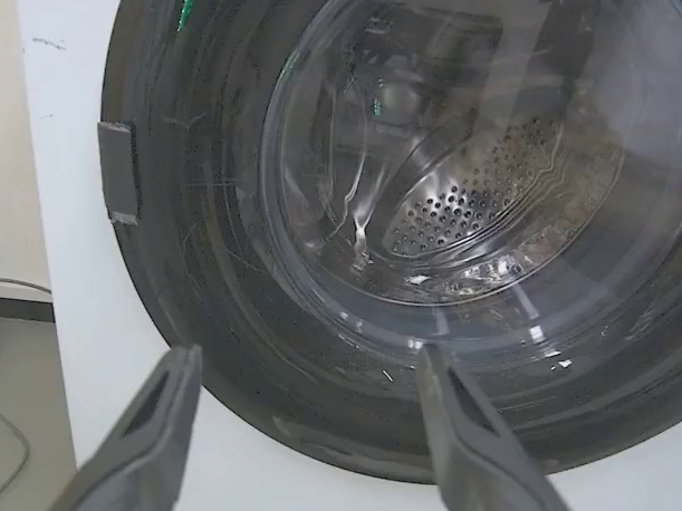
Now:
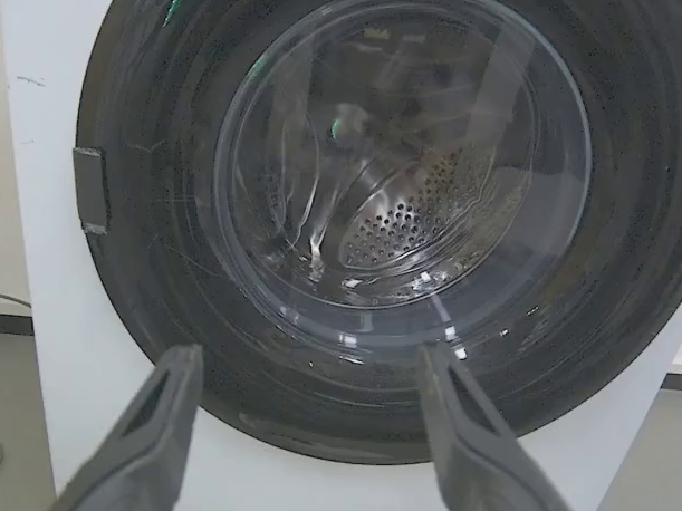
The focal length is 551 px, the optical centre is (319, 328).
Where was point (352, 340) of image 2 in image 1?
[417, 345]
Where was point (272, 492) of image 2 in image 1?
[316, 507]
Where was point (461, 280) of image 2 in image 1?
[538, 273]
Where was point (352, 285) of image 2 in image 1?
[418, 281]
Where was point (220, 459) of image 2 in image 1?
[259, 471]
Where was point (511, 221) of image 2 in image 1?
[601, 208]
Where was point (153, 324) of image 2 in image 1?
[184, 320]
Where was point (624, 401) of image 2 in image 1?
out of view
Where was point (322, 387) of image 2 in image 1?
[376, 397]
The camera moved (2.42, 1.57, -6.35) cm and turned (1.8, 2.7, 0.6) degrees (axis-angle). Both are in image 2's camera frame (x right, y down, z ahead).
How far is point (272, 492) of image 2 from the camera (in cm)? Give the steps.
Same point in image 1: (316, 507)
Lens distortion: small
Without the rotation = (316, 507) rotated by (-1.8, -2.7, -0.6) degrees = (292, 527)
Shift in y = 527 - 492 = 35 px
Pixels from centre = 527 - 328 = 199 px
Depth = (focal length * move down - pixels from centre * move ahead) / shift = (551 * 1.57 - 199 * (-6.35)) / 35 = (865.07 - (-1263.65)) / 35 = 2128.72 / 35 = 60.8 cm
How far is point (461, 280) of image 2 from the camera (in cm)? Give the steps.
Same point in image 1: (538, 273)
Lens distortion: small
Without the rotation = (538, 273) rotated by (-1.8, -2.7, -0.6) degrees = (507, 289)
Shift in x = 507 - 461 = 46 px
Pixels from centre = 507 - 319 = 188 px
Depth = (focal length * move right - pixels from centre * move ahead) / shift = (551 * 2.42 - 188 * (-6.35)) / 46 = (1333.42 - (-1193.8)) / 46 = 2527.22 / 46 = 54.9 cm
